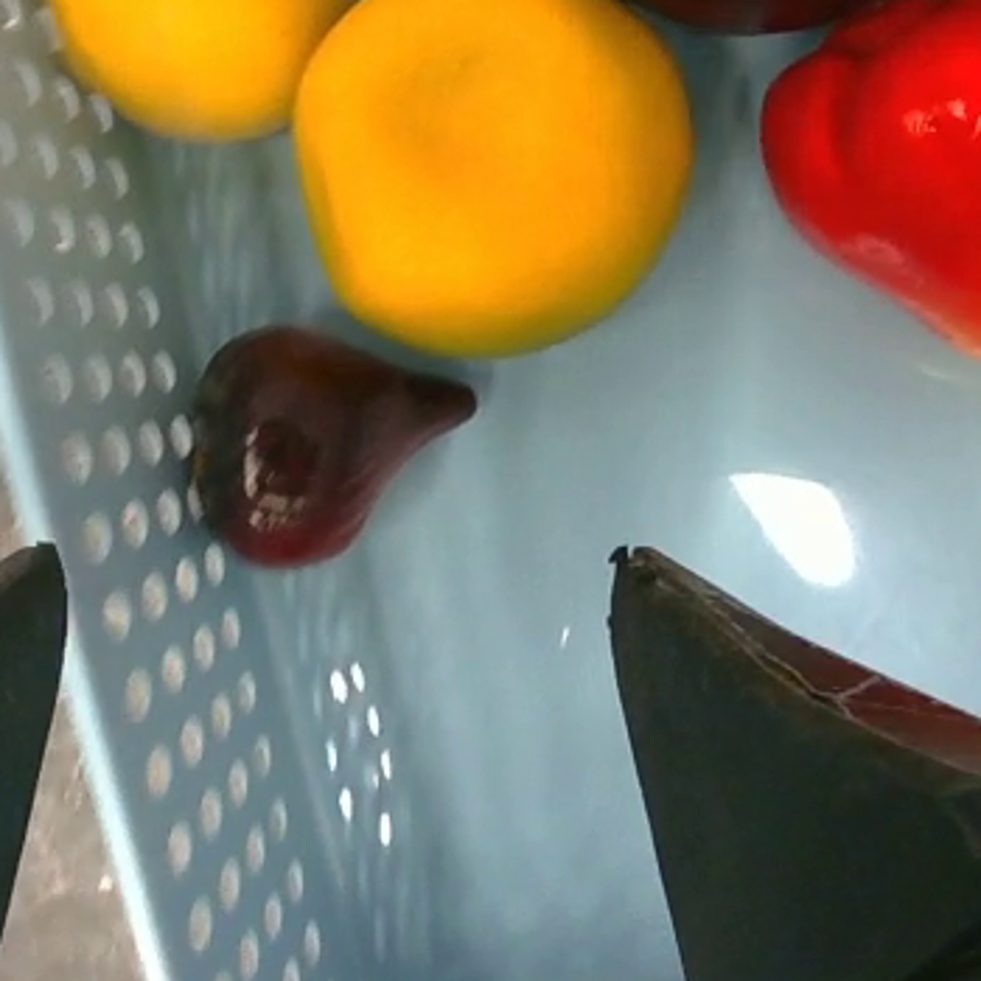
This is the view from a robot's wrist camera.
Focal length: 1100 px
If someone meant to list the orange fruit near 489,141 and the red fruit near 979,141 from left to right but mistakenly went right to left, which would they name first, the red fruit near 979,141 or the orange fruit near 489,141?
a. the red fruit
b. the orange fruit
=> a
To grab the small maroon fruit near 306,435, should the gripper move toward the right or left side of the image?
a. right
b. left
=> b
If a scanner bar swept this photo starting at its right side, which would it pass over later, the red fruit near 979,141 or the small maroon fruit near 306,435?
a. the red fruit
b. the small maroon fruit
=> b
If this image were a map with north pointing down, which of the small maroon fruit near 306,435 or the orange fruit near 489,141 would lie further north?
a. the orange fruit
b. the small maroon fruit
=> b
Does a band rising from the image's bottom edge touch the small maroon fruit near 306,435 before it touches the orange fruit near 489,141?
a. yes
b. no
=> a
